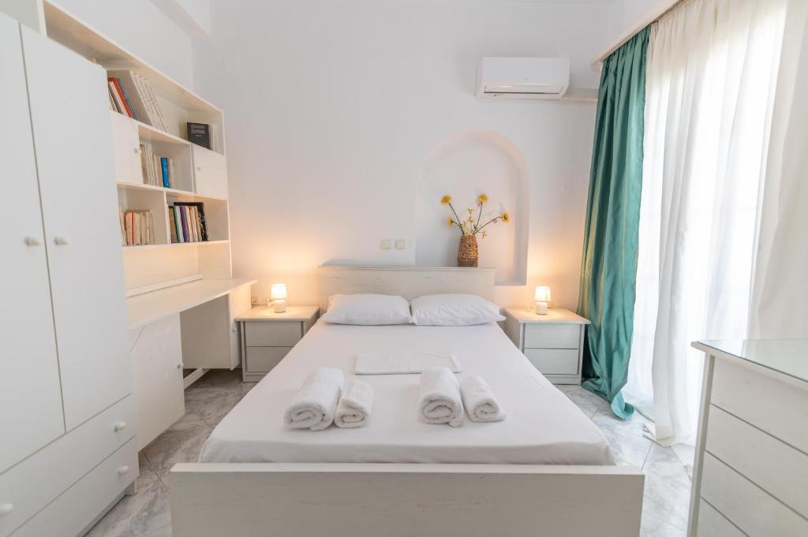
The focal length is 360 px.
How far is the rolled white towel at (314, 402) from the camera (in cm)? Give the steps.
Endpoints: (318, 368), (318, 430)
True size ~ 21.0 cm
Size in the image = 430 - 368 = 62 px
Distance from the camera = focal length * true size / size in the image = 360 * 21.0 / 62 = 121.9 cm
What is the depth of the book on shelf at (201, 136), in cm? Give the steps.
Endpoints: (185, 137), (216, 137)
True size ~ 21.4 cm
Size in the image = 216 - 185 = 31 px
Distance from the camera = focal length * true size / size in the image = 360 * 21.4 / 31 = 248.5 cm
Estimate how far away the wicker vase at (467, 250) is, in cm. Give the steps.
Endpoints: (468, 234), (467, 267)
True size ~ 26.5 cm
Size in the image = sqrt((468 - 467)**2 + (267 - 234)**2) = 33 px
Distance from the camera = focal length * true size / size in the image = 360 * 26.5 / 33 = 289.1 cm
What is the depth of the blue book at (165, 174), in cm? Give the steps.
Endpoints: (164, 157), (167, 187)
True size ~ 18.4 cm
Size in the image = sqrt((167 - 164)**2 + (187 - 157)**2) = 30 px
Distance from the camera = focal length * true size / size in the image = 360 * 18.4 / 30 = 220.8 cm
